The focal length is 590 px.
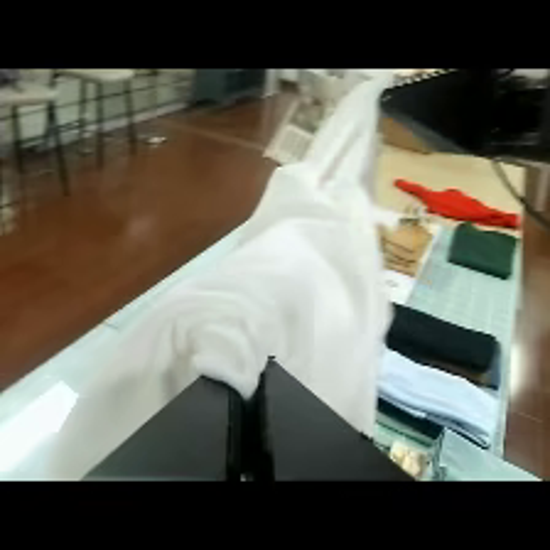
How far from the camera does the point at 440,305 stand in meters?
1.516

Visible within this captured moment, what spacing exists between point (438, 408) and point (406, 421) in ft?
0.199

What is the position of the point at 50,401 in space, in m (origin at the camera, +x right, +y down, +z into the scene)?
(-0.338, 0.193, 0.970)

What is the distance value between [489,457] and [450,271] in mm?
846

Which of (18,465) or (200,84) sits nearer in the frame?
(18,465)

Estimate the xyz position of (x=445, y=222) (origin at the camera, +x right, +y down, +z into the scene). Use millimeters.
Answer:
(667, -219, 2071)

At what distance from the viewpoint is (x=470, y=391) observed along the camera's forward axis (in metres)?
1.116

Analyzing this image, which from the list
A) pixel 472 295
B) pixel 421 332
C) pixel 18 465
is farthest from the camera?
pixel 472 295

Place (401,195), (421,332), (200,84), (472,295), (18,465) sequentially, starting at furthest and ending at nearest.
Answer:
1. (200,84)
2. (401,195)
3. (472,295)
4. (421,332)
5. (18,465)

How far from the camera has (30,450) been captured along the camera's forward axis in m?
0.875

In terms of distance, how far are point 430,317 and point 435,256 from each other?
46.2 centimetres

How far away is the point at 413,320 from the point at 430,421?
355 millimetres

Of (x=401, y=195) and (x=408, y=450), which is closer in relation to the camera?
(x=408, y=450)

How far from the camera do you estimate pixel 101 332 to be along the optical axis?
3.716 feet

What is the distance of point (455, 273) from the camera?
1.710m

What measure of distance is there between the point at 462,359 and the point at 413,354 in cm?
10.2

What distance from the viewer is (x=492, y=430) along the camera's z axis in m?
1.023

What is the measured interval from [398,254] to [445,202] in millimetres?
641

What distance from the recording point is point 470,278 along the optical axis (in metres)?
1.696

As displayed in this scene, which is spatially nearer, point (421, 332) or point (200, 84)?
point (421, 332)

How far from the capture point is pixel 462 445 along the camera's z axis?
0.967 meters

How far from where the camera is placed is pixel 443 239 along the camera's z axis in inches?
75.83

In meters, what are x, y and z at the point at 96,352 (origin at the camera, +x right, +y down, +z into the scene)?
(-0.291, 0.125, 1.083)
